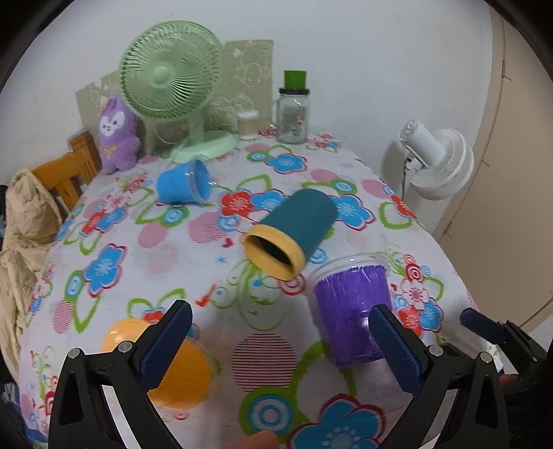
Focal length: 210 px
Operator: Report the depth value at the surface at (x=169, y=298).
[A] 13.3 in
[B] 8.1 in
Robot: B
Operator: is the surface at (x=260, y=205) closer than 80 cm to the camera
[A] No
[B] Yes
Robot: B
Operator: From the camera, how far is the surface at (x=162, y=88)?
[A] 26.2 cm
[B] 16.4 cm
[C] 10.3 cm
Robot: A
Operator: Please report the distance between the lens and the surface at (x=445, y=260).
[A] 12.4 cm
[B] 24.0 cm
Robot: B
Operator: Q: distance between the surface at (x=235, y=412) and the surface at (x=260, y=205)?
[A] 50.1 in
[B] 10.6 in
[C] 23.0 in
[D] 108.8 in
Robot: B
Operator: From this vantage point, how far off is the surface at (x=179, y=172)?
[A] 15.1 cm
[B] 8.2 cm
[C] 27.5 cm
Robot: C
